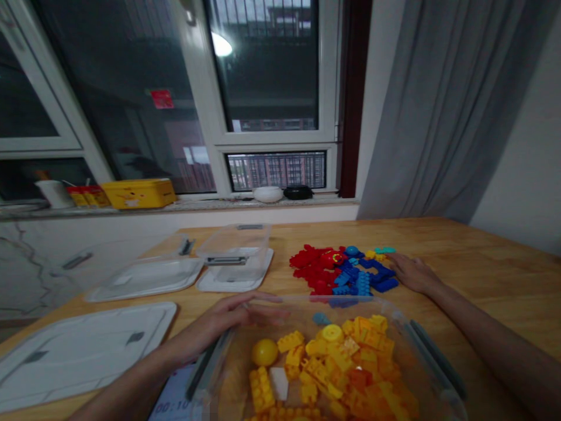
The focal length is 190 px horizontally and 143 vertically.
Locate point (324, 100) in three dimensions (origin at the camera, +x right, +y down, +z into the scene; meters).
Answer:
(0.188, -0.615, 0.780)

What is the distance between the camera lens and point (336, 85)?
767 mm

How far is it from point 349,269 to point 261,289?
23.7 centimetres

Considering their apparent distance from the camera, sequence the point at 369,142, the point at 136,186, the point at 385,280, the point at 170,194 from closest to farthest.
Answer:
1. the point at 385,280
2. the point at 369,142
3. the point at 136,186
4. the point at 170,194

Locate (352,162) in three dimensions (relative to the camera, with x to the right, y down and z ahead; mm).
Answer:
(318, -281, 794)

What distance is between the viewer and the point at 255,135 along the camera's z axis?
86.2 cm

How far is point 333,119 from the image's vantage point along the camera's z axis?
0.815 meters

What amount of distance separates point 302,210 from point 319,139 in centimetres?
45.2

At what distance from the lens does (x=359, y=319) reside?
0.273 m

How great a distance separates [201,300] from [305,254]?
0.309 meters

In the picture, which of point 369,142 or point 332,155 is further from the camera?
point 332,155

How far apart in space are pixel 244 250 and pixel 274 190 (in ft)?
1.262

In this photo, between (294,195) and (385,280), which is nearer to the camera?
(385,280)

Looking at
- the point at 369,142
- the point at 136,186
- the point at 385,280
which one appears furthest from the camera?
the point at 136,186

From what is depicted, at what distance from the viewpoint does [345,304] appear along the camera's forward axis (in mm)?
378

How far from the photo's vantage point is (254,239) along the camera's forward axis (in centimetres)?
68.6

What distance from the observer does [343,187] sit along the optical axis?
0.841 m

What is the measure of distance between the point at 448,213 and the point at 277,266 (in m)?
0.884

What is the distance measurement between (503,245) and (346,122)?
0.807 metres

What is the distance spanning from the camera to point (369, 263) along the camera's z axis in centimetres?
52.3

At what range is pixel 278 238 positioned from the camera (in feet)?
2.480

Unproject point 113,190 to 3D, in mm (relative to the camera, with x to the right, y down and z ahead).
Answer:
(-677, -108, 833)

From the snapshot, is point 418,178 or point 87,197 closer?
point 418,178
